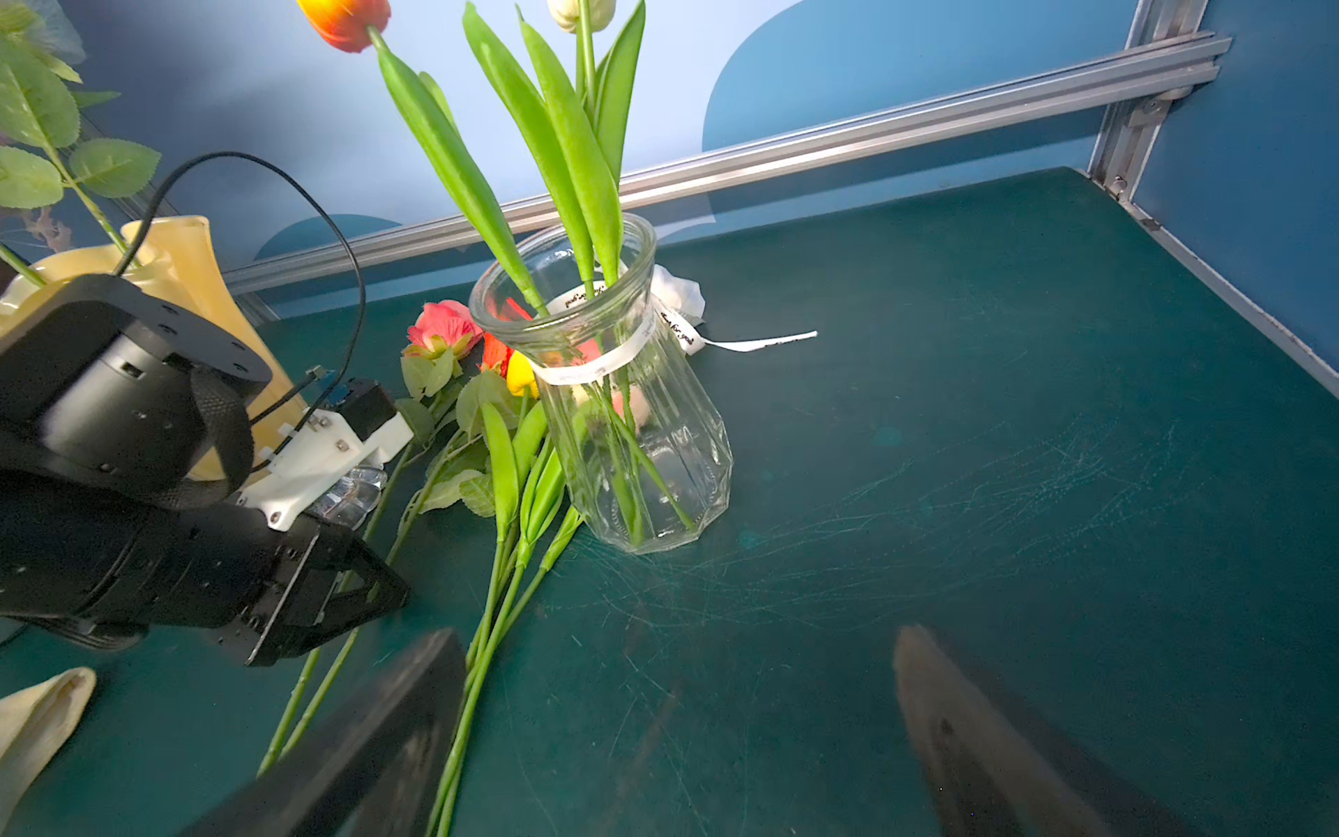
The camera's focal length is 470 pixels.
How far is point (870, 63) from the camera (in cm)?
46.6
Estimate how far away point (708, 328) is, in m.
0.462
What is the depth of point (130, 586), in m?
0.203
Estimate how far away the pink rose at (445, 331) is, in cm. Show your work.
Real span ≈ 5.7 cm
Edges: (443, 353), (449, 300)
Span in pixels = √((449 - 443)² + (353 - 300)²) = 53 px
Depth = focal length × real span / span in pixels = 470 × 5.7 / 53 = 50.5 cm
